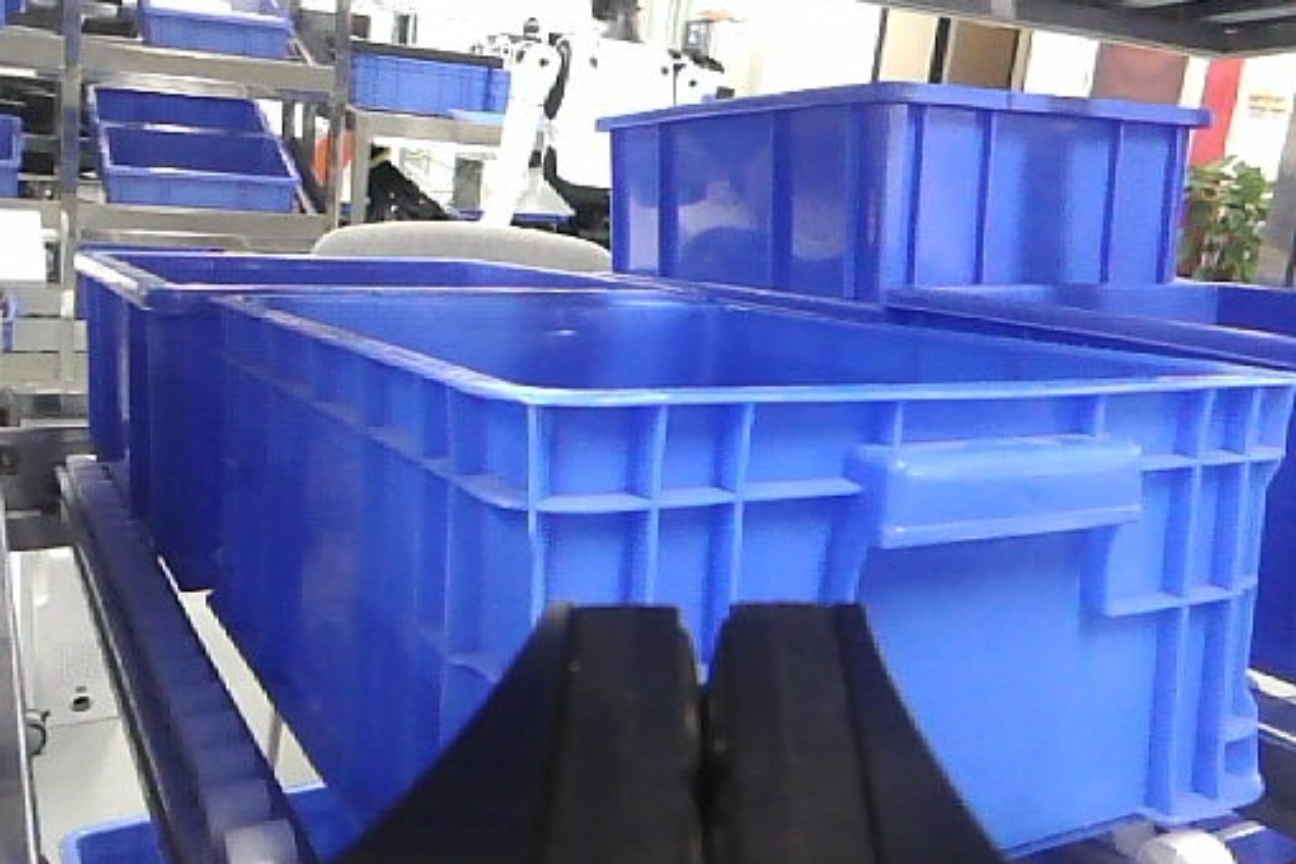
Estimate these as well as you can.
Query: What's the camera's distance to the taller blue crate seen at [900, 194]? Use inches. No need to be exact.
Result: roughly 36 in
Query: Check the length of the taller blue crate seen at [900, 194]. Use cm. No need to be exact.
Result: roughly 54 cm
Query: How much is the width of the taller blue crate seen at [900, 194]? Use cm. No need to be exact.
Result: roughly 15 cm
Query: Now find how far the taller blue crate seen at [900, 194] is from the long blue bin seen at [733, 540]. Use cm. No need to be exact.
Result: roughly 60 cm
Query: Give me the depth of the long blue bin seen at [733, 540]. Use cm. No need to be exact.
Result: roughly 34 cm
